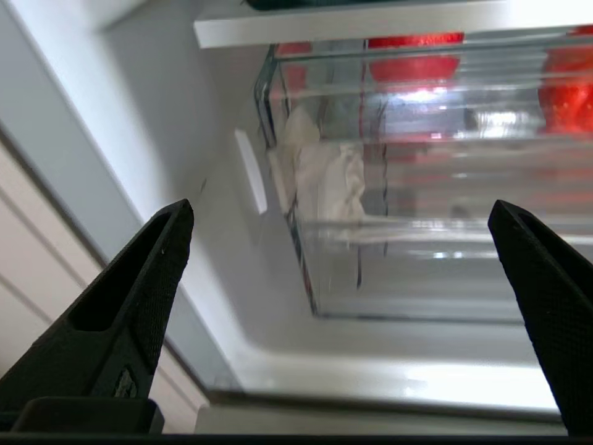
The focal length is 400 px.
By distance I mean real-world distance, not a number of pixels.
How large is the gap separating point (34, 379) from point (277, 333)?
167mm

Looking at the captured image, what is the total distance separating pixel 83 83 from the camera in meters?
0.116

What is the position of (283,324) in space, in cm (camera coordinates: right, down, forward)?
(-0.7, 5.8, 22.8)

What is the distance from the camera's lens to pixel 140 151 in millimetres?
133

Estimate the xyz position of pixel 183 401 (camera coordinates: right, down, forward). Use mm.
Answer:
(-75, 119, 269)

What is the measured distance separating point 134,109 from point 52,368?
0.265 ft

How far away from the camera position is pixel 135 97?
12.3 cm

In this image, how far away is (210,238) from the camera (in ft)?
0.579

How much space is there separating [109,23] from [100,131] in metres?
0.035

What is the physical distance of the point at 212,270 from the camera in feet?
0.620

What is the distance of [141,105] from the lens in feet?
0.414

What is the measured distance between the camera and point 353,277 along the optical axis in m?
0.235

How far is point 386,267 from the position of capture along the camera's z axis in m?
0.234
